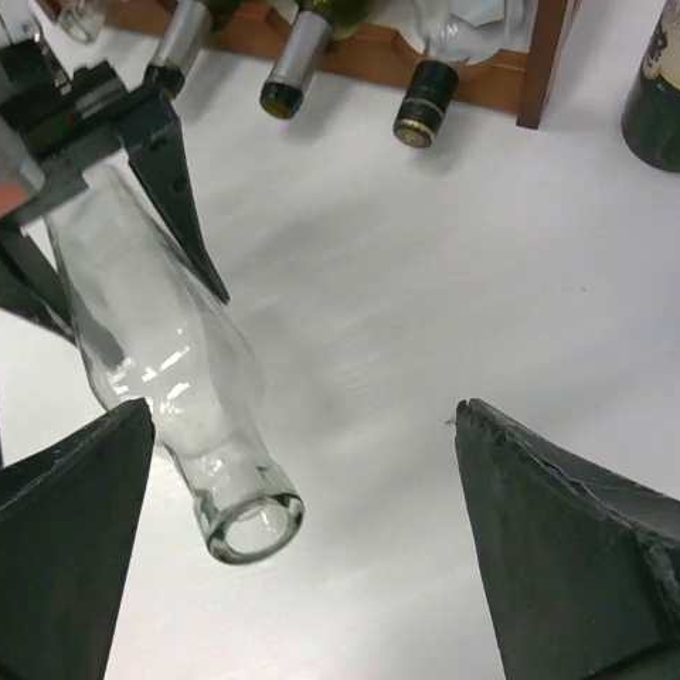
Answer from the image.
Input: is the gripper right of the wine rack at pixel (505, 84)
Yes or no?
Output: No.
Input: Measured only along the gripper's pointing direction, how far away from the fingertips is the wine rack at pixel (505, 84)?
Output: 29.9 centimetres.
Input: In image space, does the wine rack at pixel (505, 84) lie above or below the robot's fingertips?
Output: Above.
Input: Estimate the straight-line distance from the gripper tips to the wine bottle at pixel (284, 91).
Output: 32.2 centimetres.
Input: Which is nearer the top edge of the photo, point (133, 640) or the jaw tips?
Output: The jaw tips.
